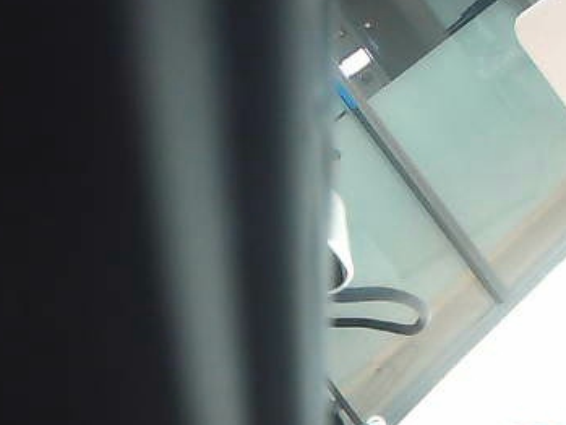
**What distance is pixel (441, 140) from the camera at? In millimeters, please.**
approx. 3786 mm

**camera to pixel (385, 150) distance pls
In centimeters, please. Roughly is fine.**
approx. 376 cm

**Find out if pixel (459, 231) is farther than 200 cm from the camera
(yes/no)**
yes

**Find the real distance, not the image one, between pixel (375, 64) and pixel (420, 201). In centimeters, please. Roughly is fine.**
approx. 75 cm

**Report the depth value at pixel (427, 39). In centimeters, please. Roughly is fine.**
approx. 378 cm

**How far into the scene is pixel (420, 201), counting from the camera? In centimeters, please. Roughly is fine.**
approx. 378 cm

